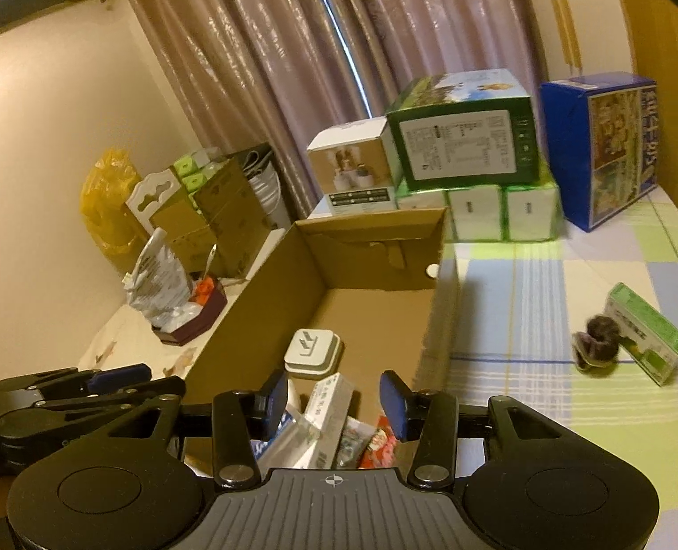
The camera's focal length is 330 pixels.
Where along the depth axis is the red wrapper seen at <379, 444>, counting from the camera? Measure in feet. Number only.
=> 1.0
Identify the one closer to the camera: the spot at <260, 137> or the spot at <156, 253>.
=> spot at <156, 253>
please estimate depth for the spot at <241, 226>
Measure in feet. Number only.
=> 4.4
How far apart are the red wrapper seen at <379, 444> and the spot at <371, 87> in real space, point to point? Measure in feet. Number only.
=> 4.6
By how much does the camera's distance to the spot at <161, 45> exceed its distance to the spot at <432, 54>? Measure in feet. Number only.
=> 0.7
